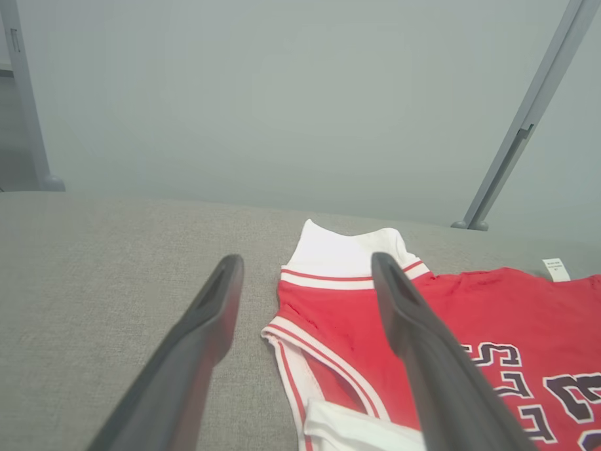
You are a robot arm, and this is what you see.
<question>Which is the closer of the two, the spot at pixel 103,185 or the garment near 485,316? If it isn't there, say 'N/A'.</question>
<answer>the garment near 485,316</answer>
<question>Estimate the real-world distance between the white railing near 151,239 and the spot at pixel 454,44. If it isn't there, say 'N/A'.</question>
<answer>N/A</answer>
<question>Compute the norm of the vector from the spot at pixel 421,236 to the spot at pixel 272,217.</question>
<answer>8.0 inches</answer>
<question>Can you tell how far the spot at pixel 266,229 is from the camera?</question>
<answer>15.0 inches</answer>
